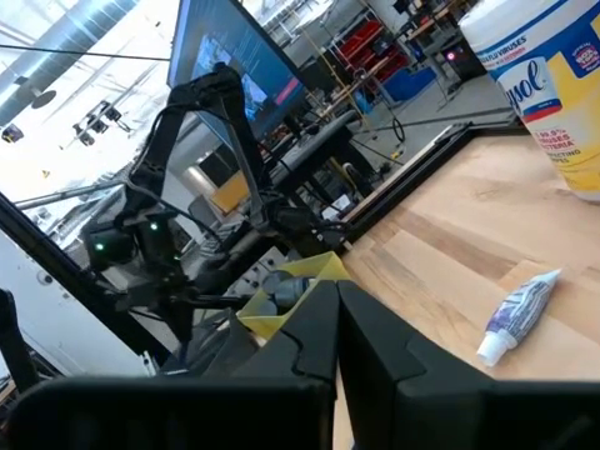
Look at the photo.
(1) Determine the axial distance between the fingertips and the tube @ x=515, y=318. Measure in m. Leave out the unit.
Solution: 0.179
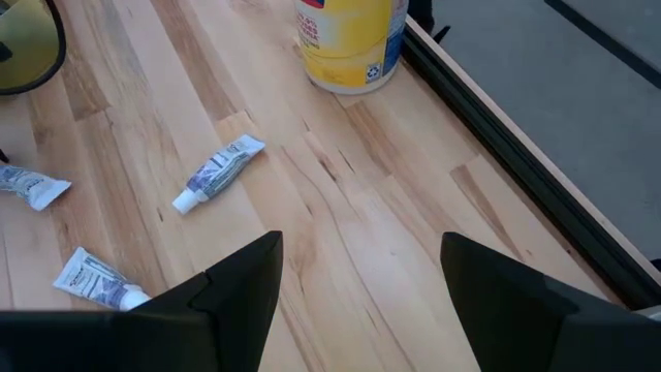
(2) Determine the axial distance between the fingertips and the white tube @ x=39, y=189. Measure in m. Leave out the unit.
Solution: 0.203
